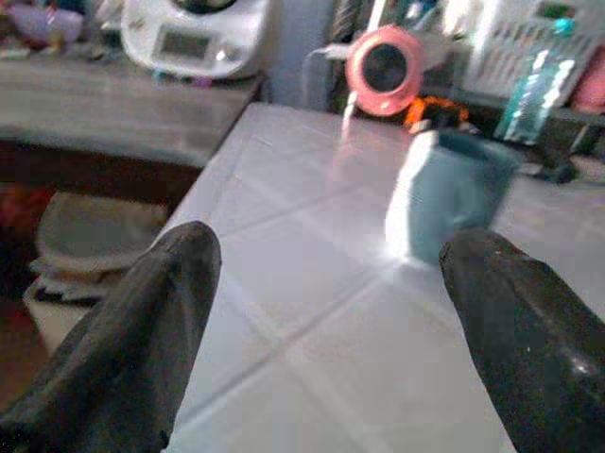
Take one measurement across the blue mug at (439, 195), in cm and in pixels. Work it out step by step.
True size ≈ 6.4 cm
Edges: (398, 179), (492, 217)
Apparent size = √((492 − 398)² + (217 − 179)²) = 101 px
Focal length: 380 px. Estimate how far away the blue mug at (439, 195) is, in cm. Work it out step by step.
Depth = focal length × true size ÷ apparent size = 380 × 6.4 ÷ 101 = 24.1 cm
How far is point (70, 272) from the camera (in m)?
0.841
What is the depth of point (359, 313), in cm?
22.5
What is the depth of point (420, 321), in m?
0.226
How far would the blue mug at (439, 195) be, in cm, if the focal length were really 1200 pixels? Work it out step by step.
Depth = focal length × true size ÷ apparent size = 1200 × 6.4 ÷ 101 = 76.0 cm
